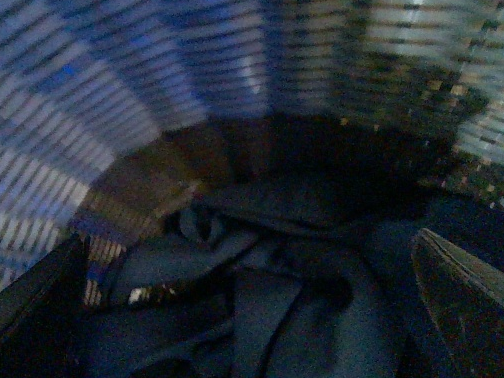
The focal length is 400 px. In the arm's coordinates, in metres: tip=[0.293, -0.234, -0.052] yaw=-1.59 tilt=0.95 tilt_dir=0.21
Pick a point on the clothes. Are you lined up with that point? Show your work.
Clothes: at (266, 308)
Where the gripper would land if it went straight down: (297, 285)
Offset right in the image ≈ -0.019 m
Offset up in the image ≈ -0.013 m
Image right, in the arm's axes = (cos(yaw), sin(yaw)) = (cos(-1.59), sin(-1.59)) = (-0.019, -1.000)
Image up, in the arm's axes = (-sin(yaw), cos(yaw)) = (1.000, -0.019)
Move = offset right · image right + offset up · image up = -0.019 · (-0.019, -1.000) + (-0.013) · (1.000, -0.019) = (-0.013, 0.019) m
New position = tip + move = (0.293, -0.234) + (-0.013, 0.019) = (0.280, -0.215) m
Distance to move = √((-0.013)² + 0.019²) = 0.023 m
Lined up (within 0.02 m)? 0.023 ≥ 0.02, so no
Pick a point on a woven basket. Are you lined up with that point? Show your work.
Woven basket: at (87, 57)
Where the gripper would land if it went straight down: (297, 285)
Offset right in the image ≈ -0.075 m
Offset up in the image ≈ 0.090 m
Image right, in the arm's axes = (cos(yaw), sin(yaw)) = (cos(-1.59), sin(-1.59)) = (-0.019, -1.000)
Image up, in the arm's axes = (-sin(yaw), cos(yaw)) = (1.000, -0.019)
Move = offset right · image right + offset up · image up = -0.075 · (-0.019, -1.000) + 0.090 · (1.000, -0.019) = (0.091, 0.073) m
New position = tip + move = (0.293, -0.234) + (0.091, 0.073) = (0.384, -0.161) m
Distance to move = √(0.091² + 0.073²) = 0.117 m
Lined up (within 0.02 m)? 0.117 ≥ 0.02, so no
